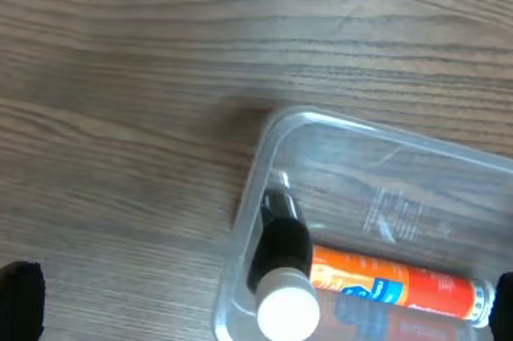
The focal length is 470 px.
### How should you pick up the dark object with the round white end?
Reach into the tub from above and close your jaws gently across its narrow dark body.

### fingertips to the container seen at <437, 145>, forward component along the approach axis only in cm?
22.3 cm.

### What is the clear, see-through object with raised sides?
A plastic tub

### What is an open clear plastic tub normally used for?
Holding or storing things

